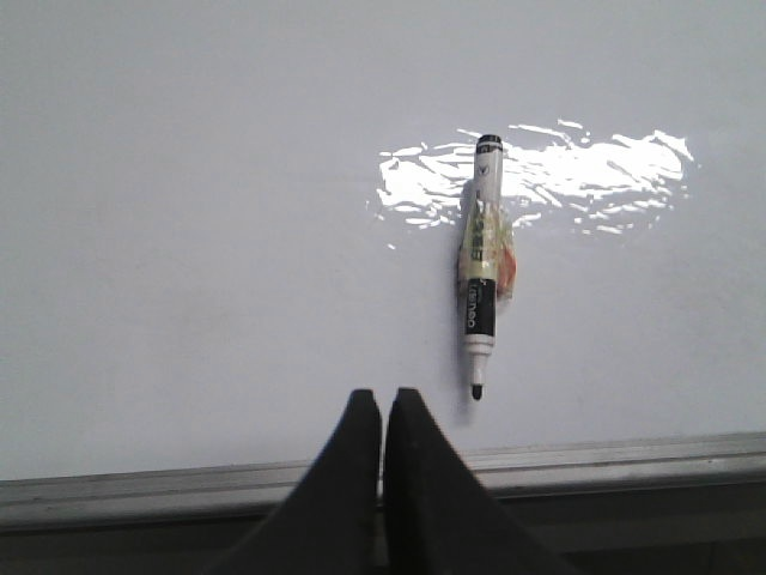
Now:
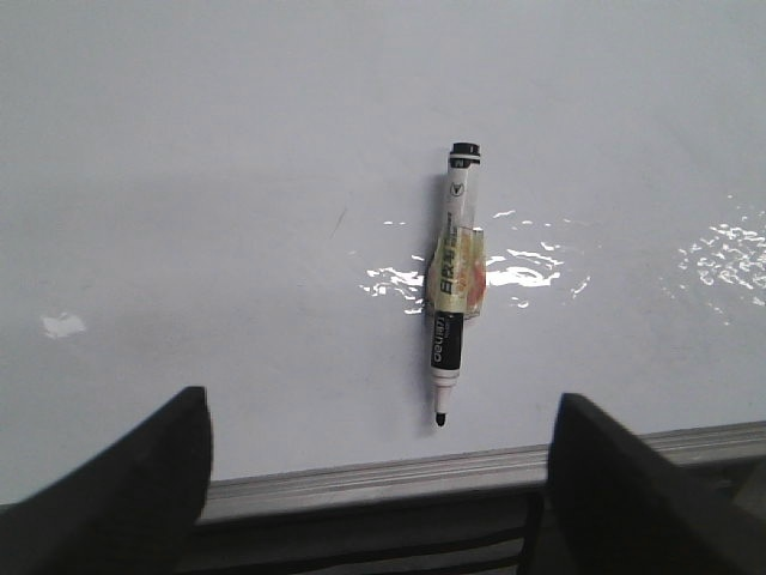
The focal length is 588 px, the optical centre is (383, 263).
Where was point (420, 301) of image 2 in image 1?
[452, 287]
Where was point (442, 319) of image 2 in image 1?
[474, 286]
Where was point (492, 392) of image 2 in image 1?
[530, 381]
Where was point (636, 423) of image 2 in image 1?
[689, 423]
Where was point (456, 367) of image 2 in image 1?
[491, 334]
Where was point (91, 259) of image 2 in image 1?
[149, 240]
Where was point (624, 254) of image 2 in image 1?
[649, 252]
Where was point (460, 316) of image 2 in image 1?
[492, 284]
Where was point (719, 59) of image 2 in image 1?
[708, 94]
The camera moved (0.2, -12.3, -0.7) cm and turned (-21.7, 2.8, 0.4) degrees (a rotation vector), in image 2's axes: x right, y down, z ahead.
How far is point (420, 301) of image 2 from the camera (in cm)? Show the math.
Match in image 1: (452, 287)
Lens distortion: small
Without the rotation = (452, 287) rotated by (21.7, -2.8, -0.4) degrees = (425, 56)
Disparity in y = 56 - 301 = -245 px
Pixels from centre = 56 - 263 = -207 px
Depth = (focal length * move down - pixels from centre * move ahead) / disparity = (588 * (-12.3) - (-207) * (-0.7)) / (-245) = (-7232.4 - 144.9) / (-245) = -7377.3 / (-245) = 30.1 cm
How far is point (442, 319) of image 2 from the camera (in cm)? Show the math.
Match in image 1: (474, 286)
Lens distortion: small
Without the rotation = (474, 286) rotated by (21.7, -2.8, -0.4) degrees = (448, 55)
Disparity in y = 55 - 319 = -264 px
Pixels from centre = 55 - 263 = -208 px
Depth = (focal length * move down - pixels from centre * move ahead) / disparity = (588 * (-12.3) - (-208) * (-0.7)) / (-264) = (-7232.4 - 145.6) / (-264) = -7378 / (-264) = 27.9 cm
